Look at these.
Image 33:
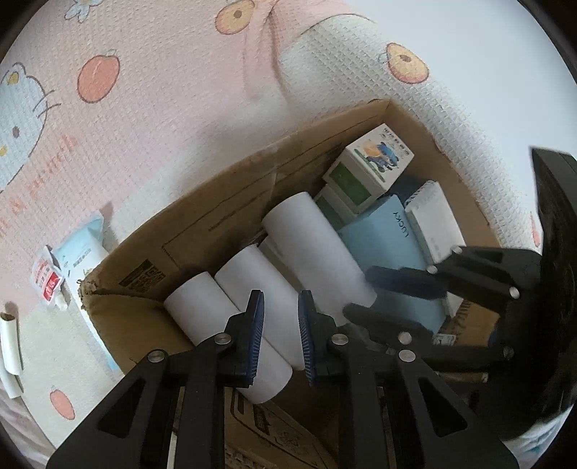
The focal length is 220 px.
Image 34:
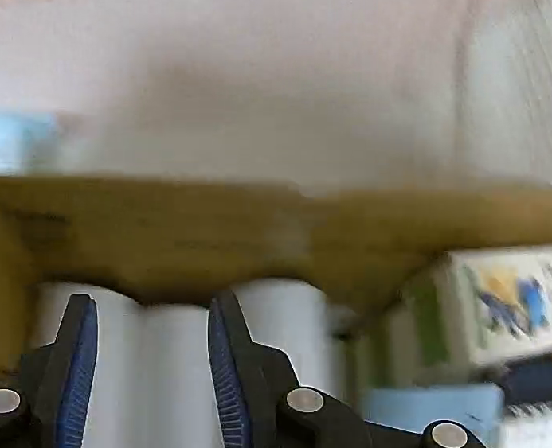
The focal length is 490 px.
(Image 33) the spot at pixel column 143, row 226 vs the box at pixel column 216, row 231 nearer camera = spot at pixel column 143, row 226
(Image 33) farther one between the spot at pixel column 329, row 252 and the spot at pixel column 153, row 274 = spot at pixel column 329, row 252
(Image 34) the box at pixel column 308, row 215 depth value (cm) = 18.1
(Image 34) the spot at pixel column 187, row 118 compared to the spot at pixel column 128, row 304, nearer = spot at pixel column 128, row 304
